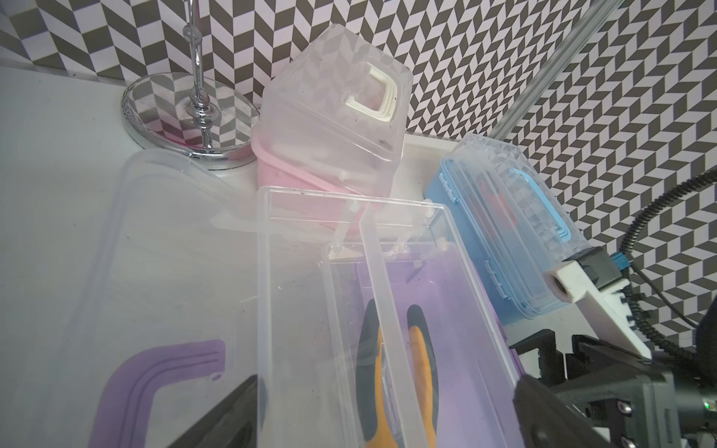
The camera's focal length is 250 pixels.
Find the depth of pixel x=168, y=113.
30.1 cm or so.

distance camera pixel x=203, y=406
About 19.7 cm from the camera.

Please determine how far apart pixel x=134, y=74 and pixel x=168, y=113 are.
About 10.3 cm.

